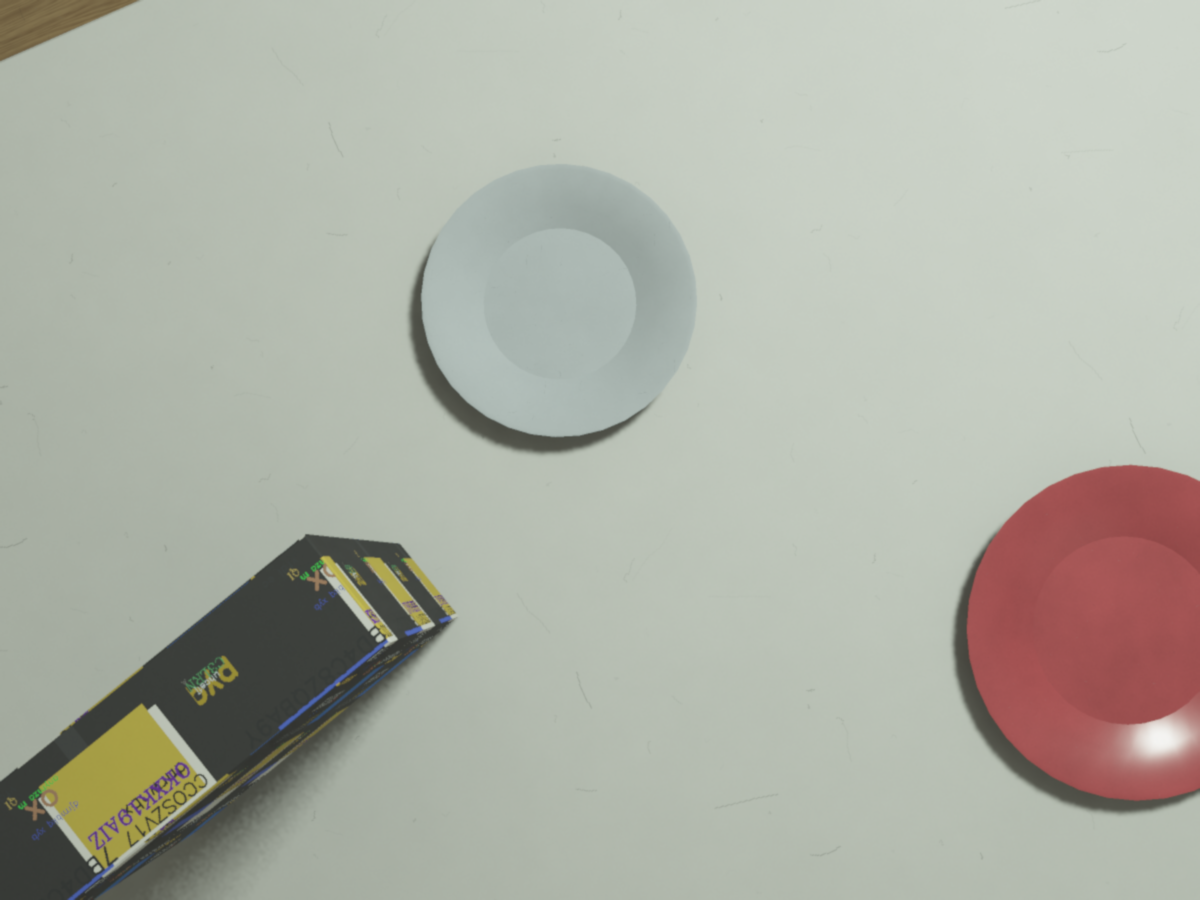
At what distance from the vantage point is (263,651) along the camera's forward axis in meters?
0.60

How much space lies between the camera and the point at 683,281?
886 mm

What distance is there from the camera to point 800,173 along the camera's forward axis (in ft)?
2.98

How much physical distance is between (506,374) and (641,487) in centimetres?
10.4

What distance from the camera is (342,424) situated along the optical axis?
89.6 centimetres

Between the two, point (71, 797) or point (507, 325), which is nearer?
point (71, 797)

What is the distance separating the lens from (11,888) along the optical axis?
59.0 cm

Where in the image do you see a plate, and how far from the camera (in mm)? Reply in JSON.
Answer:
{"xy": [559, 300], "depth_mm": 898}

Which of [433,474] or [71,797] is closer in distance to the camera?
[71,797]

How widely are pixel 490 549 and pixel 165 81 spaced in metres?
0.34

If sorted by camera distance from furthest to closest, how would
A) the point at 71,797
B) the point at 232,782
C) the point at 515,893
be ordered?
the point at 515,893 → the point at 232,782 → the point at 71,797

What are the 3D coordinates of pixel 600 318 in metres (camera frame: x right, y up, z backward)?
(0.000, 0.078, -0.897)

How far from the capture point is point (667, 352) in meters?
0.88

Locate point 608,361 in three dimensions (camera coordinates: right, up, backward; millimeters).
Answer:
(5, 52, -895)

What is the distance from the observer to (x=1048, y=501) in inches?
34.57

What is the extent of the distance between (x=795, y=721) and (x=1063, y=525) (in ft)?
0.64

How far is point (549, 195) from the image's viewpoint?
894mm

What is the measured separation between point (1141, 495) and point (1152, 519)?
0.02m
